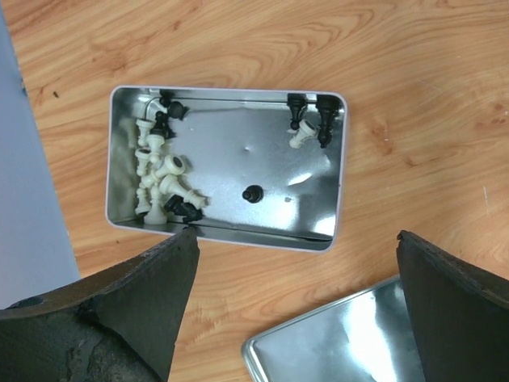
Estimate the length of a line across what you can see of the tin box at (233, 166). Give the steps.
Actual span ≈ 20.1 cm
Endpoints: (109, 158), (342, 173)
Span in pixels = √((342 − 109)² + (173 − 158)²) = 233 px
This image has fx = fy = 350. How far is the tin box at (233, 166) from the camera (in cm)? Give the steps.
Depth = focal length × actual span ÷ span in pixels = 350 × 20.1 ÷ 233 = 30.2 cm
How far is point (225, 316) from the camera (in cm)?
32.4
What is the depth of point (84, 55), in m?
0.336
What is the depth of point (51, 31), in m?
0.342
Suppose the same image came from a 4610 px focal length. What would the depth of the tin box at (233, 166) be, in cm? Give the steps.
Depth = focal length × actual span ÷ span in pixels = 4610 × 20.1 ÷ 233 = 397.7 cm
